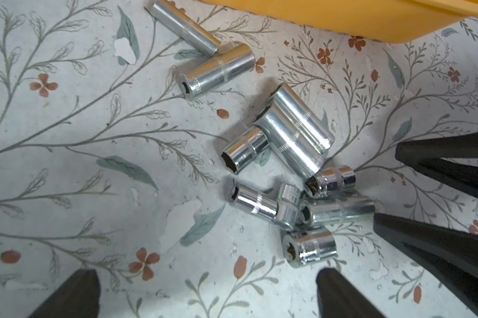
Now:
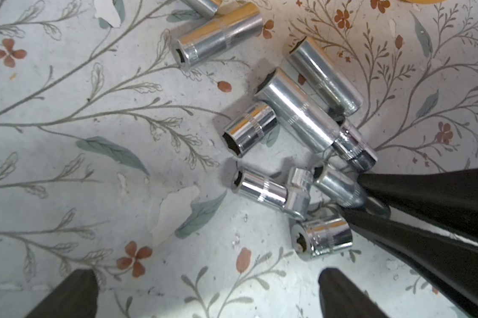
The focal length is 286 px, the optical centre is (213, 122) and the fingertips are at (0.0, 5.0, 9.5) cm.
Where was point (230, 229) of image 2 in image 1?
[228, 238]
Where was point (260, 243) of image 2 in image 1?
[255, 252]
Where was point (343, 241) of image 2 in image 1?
[329, 249]
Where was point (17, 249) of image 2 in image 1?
[44, 253]
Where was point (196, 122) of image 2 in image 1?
[198, 144]
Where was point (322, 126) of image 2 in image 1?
[308, 153]
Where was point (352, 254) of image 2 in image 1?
[338, 263]
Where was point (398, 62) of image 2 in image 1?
[374, 92]
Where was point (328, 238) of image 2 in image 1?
[315, 247]
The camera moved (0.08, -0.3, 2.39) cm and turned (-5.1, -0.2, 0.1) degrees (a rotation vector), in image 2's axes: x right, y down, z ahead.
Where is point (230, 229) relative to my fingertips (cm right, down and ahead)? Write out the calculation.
Match in image 1: (228, 238)
Lens distortion: small
With the camera's turn undone = (228, 238) rotated by (5.1, 0.2, -0.1) degrees = (229, 209)
Parallax in y = 209 − 229 = -20 px
Pixels from centre = 209 − 122 = 87 px
Depth = (focal length × move down − pixels from centre × move ahead) ÷ parallax = (286 × (-0.3) − 87 × 2.39) ÷ (-20) = (-85.8 − 207.93) ÷ (-20) = -293.73 ÷ (-20) = 14.7 cm
Right of the camera ≈ 0.9 cm
Down from the camera ≈ 5.2 cm
From the fingertips = (right, down, depth) − fingertips = (0.9, 5.2, 14.7) − (0.0, 5.0, 9.5) = (0.9, 0.2, 5.2) cm
Would closing now pinch that exact spot? no
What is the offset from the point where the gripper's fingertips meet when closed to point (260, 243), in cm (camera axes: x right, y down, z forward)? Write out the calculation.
Match in image 1: (255, 252)
Lens distortion: small
With the camera's turn undone = (255, 252) rotated by (5.1, 0.2, -0.1) degrees = (255, 222)
Parallax in y = 222 − 243 = -21 px
Pixels from centre = 222 − 122 = 100 px
Depth = (focal length × move down − pixels from centre × move ahead) ÷ parallax = (286 × (-0.3) − 100 × 2.39) ÷ (-21) = (-85.8 − 239) ÷ (-21) = -324.8 ÷ (-21) = 15.5 cm
Right of the camera ≈ 2.6 cm
Down from the camera ≈ 6.2 cm
From the fingertips = (right, down, depth) − fingertips = (2.6, 6.2, 15.5) − (0.0, 5.0, 9.5) = (2.6, 1.2, 6.0) cm
Would closing now pinch that exact spot? no
